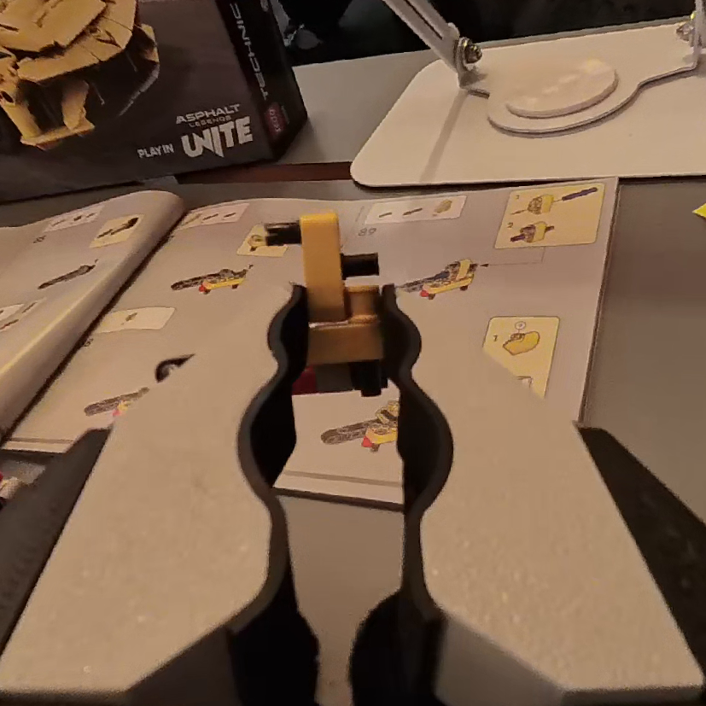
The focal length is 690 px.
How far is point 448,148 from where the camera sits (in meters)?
0.401

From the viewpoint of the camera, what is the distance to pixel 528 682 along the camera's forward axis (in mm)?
64

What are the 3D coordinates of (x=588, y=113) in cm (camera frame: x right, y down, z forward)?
(12.9, -13.1, 37.4)

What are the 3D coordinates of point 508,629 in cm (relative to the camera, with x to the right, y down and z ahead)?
(1.6, 2.7, 6.8)

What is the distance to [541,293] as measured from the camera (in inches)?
11.45

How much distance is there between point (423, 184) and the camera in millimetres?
383

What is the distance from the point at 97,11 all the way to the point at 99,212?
12.0 cm

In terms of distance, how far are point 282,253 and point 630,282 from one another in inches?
6.99

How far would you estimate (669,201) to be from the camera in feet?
1.022

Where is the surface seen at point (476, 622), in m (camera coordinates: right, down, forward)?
(0.013, 0.027, 0.069)

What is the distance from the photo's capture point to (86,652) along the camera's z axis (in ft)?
0.217

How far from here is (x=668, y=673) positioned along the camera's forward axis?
64mm

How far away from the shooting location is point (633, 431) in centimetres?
23.1

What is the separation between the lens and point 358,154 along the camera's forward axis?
42.8 centimetres
